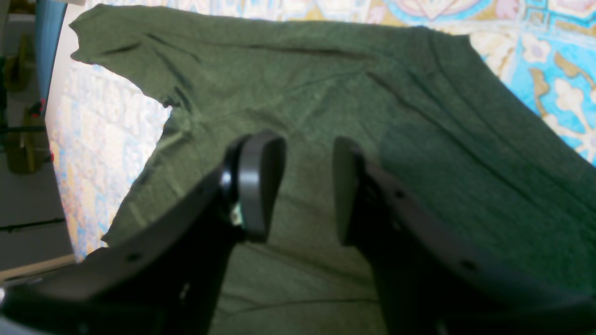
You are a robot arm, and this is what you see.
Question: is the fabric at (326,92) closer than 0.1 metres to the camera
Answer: no

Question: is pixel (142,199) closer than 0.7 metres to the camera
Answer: yes

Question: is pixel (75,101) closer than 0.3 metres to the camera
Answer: no

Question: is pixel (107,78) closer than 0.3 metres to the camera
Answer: no

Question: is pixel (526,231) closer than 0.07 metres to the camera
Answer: no

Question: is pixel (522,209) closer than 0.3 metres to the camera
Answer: yes

